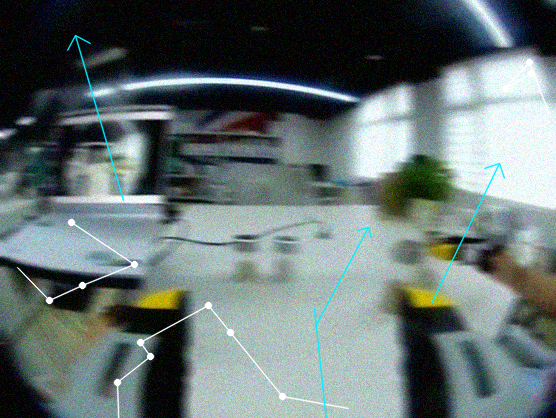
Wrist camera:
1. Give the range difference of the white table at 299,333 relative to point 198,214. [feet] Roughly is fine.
-2 ft
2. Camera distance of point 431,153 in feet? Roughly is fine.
7 ft
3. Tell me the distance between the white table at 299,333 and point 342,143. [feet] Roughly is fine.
16 ft
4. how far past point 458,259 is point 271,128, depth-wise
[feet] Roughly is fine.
16 ft
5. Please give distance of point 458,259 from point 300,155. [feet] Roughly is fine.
17 ft
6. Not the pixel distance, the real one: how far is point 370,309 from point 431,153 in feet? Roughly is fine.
10 ft
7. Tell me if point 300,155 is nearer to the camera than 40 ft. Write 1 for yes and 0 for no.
1
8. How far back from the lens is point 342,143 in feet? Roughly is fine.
15 ft
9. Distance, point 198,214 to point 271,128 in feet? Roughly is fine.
15 ft
